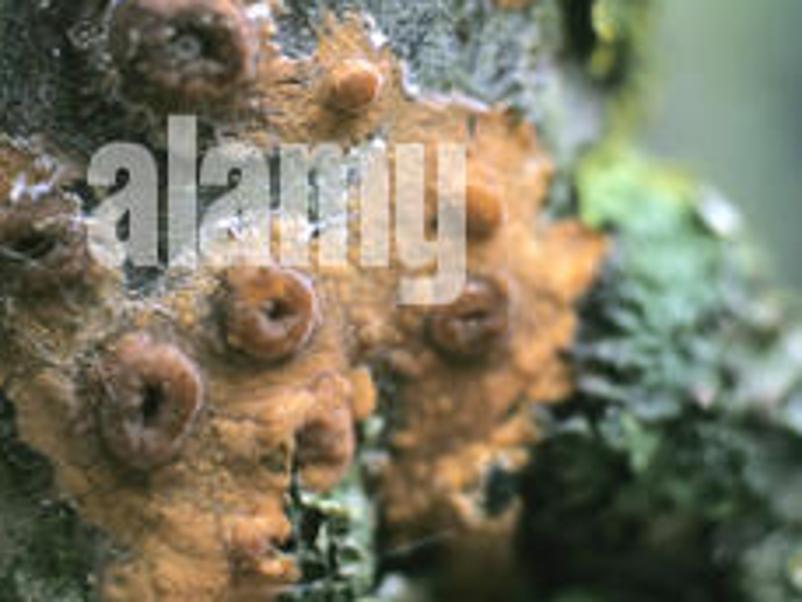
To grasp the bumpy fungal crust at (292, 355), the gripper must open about 0.02 meters.
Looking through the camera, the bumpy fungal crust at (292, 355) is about 0.08 meters away.
